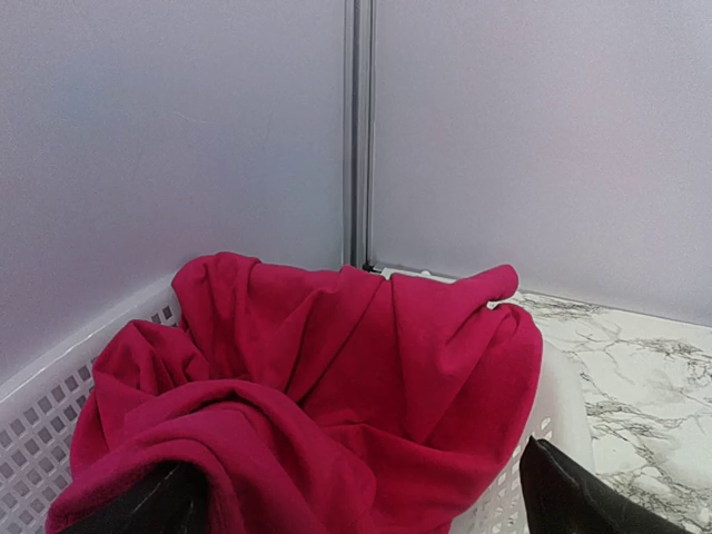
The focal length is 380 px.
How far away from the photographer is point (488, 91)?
0.397m

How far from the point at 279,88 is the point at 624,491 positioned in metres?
0.445

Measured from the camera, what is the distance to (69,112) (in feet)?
0.470

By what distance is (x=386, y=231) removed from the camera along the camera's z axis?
530mm

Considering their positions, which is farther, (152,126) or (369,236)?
(369,236)

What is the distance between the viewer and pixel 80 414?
15.6cm

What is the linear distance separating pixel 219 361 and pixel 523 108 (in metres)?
0.414

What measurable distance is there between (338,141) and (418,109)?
0.110 metres

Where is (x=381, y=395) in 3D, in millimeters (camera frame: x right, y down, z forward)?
(11, 71, 214)

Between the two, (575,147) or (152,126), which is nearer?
(152,126)

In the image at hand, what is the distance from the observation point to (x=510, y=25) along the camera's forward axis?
350 millimetres

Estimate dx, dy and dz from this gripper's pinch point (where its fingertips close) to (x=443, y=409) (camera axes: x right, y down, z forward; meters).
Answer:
(0.043, 0.020, 0.099)

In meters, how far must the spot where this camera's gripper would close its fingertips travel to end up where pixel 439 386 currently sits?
0.102

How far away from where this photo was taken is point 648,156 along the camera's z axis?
13.71 inches

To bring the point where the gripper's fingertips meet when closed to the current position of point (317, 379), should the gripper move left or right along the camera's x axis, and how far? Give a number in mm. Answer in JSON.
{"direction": "left", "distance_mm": 28}

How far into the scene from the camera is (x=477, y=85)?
39.8cm

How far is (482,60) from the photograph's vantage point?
1.255 ft

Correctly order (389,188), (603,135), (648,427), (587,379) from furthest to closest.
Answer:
(389,188) > (603,135) > (587,379) > (648,427)

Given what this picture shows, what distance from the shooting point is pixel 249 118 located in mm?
290

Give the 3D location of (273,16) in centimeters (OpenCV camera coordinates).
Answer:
(-8.1, -23.4, 27.9)

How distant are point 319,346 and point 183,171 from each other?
0.502 feet

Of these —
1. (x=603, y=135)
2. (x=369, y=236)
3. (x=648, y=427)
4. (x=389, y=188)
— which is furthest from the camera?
(x=369, y=236)

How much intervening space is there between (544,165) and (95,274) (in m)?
0.460

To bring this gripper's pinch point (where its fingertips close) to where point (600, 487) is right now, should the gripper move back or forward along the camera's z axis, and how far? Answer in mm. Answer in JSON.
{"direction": "back", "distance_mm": 32}

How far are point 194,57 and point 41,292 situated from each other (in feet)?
0.596

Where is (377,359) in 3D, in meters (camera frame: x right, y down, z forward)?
(0.008, 0.048, 0.209)

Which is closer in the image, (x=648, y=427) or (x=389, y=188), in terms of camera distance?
(x=648, y=427)
